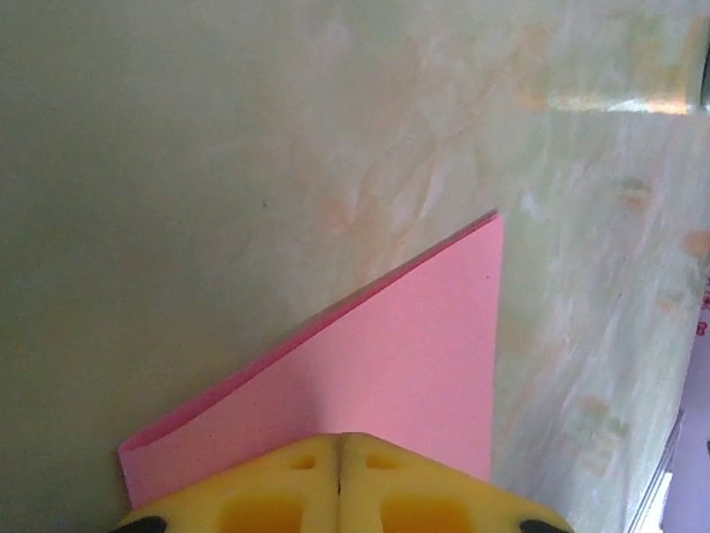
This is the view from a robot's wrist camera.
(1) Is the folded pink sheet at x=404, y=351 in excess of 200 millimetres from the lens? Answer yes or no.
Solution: no
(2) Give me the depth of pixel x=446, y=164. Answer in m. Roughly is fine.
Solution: It's 0.11 metres away.
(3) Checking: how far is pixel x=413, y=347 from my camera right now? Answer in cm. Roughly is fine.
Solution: I'd say 11 centimetres.
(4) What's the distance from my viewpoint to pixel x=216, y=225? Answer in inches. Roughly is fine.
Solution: 3 inches or so.
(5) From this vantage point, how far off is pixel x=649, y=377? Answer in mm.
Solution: Close to 380 millimetres.
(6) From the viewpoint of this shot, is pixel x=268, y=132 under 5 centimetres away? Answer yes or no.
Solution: no
